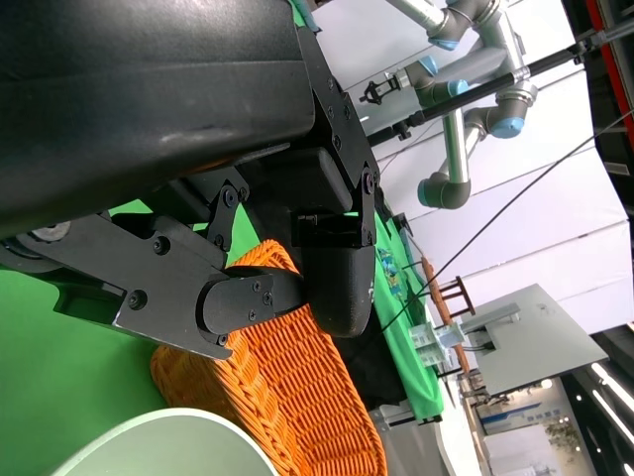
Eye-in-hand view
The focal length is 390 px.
Estimate the distance from the camera to the spot at pixel (389, 108). [m] No need to be exact. Tell me briefly.
1.6 meters from the camera.

Compute the depth of the spot at pixel (266, 352) in camera coordinates. [m] No need to be exact. Tell me briefly.
0.4 meters.

depth of the spot at pixel (385, 51)
[m] No need to be exact. Tell me briefly.
1.8 meters from the camera.

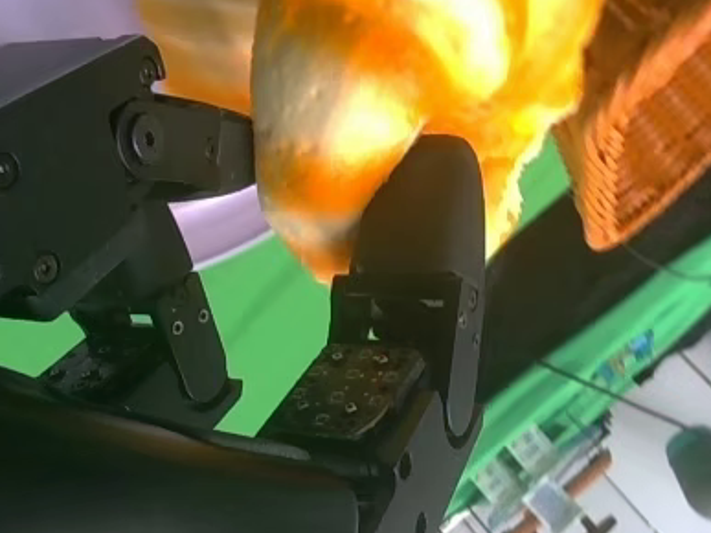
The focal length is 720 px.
Estimate the distance from the camera to the spot at pixel (620, 217). [m] No need to be exact. Tell me briefly.
0.4 meters from the camera.

Compute the depth of the spot at pixel (285, 377) in camera coordinates. [m] No need to be exact. Tell me briefly.
0.5 meters.

depth of the spot at pixel (640, 217)
[m] No need to be exact. Tell me briefly.
0.4 meters from the camera.

